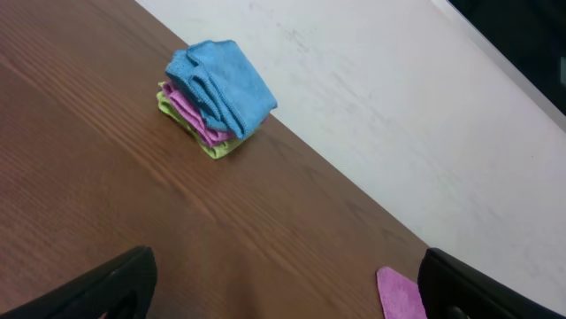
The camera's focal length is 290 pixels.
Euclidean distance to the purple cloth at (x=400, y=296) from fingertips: 0.436 m
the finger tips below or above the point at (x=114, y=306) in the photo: above
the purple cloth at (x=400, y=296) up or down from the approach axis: down
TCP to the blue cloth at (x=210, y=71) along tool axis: 0.284 m
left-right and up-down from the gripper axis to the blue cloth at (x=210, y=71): 0.089 m left, 0.016 m up
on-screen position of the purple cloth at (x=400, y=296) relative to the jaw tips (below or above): below
